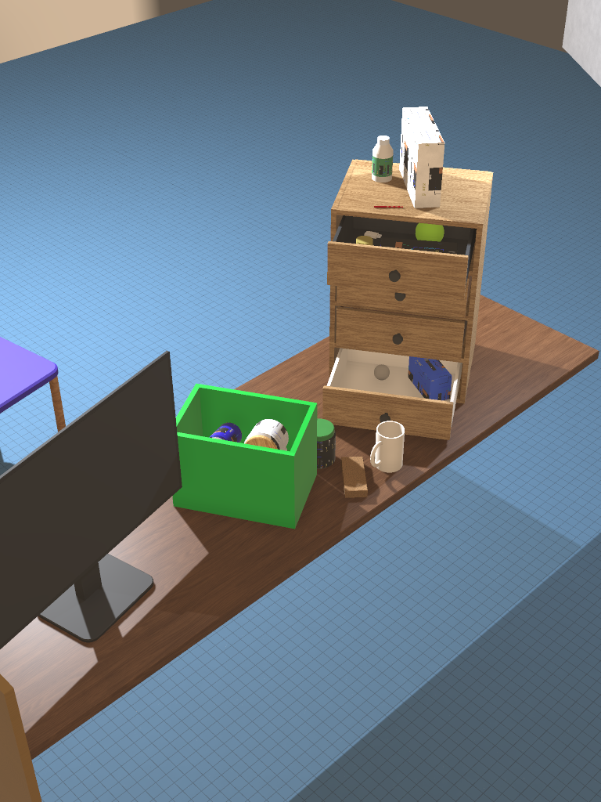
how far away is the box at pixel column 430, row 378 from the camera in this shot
2.91m

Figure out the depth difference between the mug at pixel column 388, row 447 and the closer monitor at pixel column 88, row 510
0.42m

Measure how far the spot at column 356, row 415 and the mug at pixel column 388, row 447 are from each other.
0.18m

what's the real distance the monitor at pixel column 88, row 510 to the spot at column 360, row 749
1.07m

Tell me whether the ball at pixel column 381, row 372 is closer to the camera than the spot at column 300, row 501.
No

